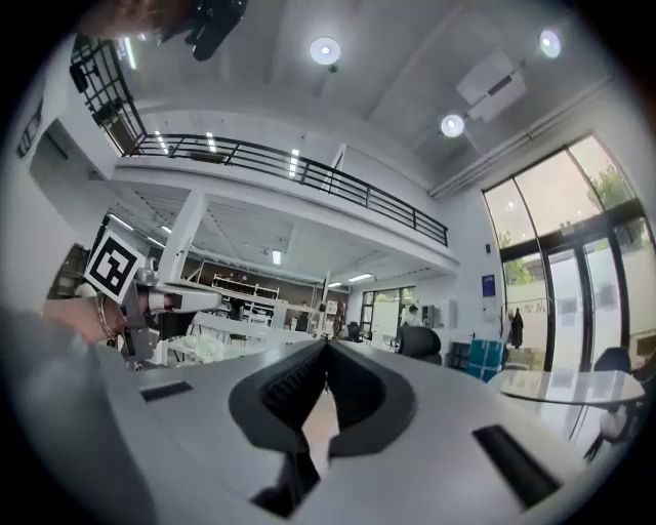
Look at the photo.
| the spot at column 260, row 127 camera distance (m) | 4.02 |
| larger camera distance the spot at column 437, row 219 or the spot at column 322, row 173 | spot at column 437, row 219 |
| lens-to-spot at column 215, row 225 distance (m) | 3.31 |
